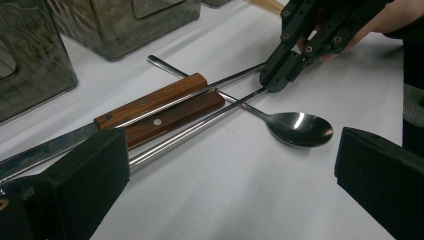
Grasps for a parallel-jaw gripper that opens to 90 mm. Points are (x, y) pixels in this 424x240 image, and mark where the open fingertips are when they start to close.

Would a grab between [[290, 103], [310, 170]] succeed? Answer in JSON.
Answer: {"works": true}

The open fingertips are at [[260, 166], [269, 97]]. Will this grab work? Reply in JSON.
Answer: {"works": false, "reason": "slips"}

